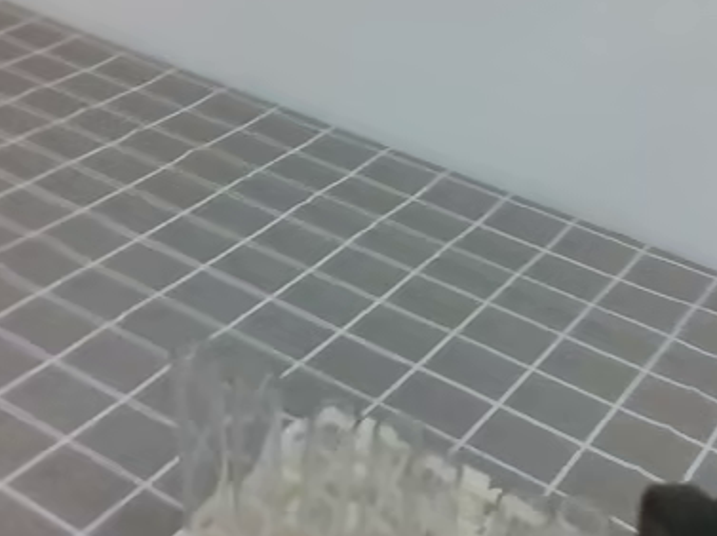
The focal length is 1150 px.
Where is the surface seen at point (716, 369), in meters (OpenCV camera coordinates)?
(0.193, 0.055, 0.629)

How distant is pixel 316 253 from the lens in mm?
684

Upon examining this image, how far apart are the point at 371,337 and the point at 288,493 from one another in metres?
0.20

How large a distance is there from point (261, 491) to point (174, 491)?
0.298ft

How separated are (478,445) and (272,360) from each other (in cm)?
11.5

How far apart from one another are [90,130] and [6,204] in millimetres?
115

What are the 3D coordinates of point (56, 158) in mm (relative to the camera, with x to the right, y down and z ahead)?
(-195, -70, 750)

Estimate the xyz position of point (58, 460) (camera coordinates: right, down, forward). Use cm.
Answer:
(-13.4, 8.6, 51.1)

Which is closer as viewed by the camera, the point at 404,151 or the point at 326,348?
the point at 326,348

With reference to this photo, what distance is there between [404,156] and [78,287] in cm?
27.1

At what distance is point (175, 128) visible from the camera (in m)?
0.81

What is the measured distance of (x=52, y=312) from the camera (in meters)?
0.61

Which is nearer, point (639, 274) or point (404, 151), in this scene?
point (639, 274)

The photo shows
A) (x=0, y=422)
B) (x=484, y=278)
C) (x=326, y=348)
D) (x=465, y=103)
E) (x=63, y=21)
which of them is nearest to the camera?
(x=0, y=422)

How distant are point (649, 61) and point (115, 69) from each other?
1.315 ft

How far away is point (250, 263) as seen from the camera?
668mm

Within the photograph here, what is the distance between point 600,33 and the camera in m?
0.70

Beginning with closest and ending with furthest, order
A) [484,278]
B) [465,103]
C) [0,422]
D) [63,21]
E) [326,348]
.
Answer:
[0,422]
[326,348]
[484,278]
[465,103]
[63,21]

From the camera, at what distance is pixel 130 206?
709 millimetres

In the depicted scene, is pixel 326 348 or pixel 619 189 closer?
pixel 326 348

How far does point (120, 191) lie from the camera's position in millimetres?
722

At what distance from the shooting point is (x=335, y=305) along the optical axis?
64.0 centimetres

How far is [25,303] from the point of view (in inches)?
24.03
